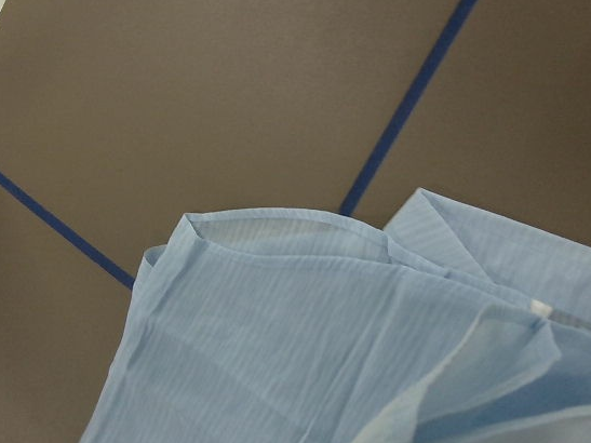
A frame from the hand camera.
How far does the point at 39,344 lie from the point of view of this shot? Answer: 438 millimeters
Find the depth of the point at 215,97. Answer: 395 millimeters
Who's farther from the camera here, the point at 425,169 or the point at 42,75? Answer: the point at 42,75
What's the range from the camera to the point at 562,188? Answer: 308 millimeters
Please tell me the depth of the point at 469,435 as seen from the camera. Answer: 295 millimeters
